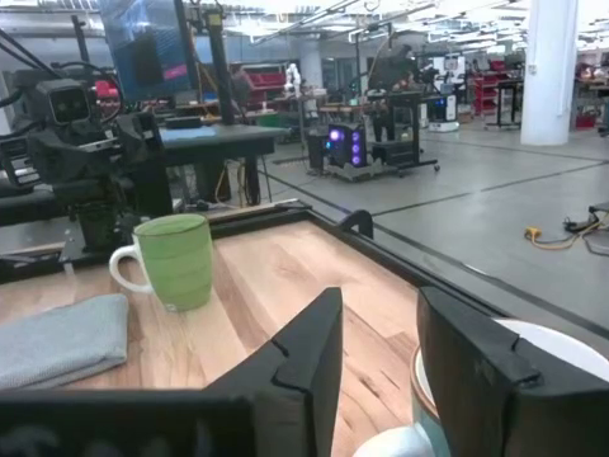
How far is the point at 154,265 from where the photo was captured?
1.609 ft

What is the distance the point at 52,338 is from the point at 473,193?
13.376 feet

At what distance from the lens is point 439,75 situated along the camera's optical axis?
5.58 metres

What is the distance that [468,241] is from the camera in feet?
9.50

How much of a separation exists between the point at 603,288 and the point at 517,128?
494.4cm

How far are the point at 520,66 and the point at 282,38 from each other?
3.45m

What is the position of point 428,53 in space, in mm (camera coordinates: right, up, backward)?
(1758, 2475, -5712)

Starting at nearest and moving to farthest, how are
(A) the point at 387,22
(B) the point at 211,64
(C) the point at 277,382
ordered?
(C) the point at 277,382
(B) the point at 211,64
(A) the point at 387,22

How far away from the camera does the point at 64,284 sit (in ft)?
2.10

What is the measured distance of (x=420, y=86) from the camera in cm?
487.9

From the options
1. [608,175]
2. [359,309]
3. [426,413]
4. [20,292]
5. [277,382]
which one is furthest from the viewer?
[608,175]

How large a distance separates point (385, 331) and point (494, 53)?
6.49 metres

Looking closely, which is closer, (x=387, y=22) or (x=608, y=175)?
(x=608, y=175)

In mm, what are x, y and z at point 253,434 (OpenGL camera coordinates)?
(-4, -18, -37)

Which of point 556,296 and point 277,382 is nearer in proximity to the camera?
point 277,382

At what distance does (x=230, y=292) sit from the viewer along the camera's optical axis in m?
0.56

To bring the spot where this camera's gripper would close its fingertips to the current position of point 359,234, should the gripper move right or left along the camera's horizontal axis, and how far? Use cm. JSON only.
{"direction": "right", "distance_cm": 7.3}

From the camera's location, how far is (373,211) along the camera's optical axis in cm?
376.0

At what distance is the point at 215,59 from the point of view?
151.6cm

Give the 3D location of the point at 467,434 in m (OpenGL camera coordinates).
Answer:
(0.030, -0.037, -0.072)

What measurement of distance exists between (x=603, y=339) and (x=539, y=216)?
5.646 feet

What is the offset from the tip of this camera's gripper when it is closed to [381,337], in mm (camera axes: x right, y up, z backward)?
(61, -94, -316)

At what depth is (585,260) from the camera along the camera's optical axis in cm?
243.1

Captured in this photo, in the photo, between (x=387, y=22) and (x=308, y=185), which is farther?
(x=387, y=22)

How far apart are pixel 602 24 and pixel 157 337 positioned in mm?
6685

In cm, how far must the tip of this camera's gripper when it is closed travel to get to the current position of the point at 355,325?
35.6

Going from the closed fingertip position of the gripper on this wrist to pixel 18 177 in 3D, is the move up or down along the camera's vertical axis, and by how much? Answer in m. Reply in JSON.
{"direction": "up", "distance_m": 0.083}
